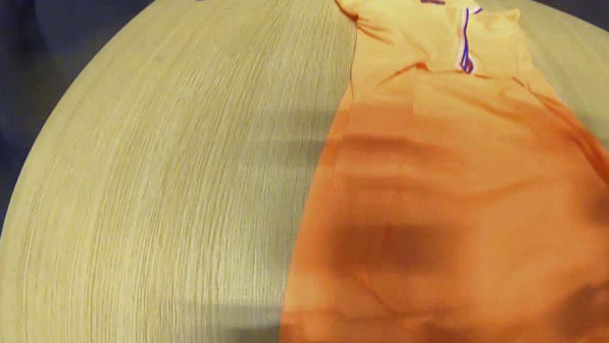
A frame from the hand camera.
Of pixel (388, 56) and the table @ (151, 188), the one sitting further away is pixel (388, 56).
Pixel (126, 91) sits 34.2 centimetres from the camera.
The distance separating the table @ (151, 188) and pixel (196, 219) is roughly 6.1 centimetres.
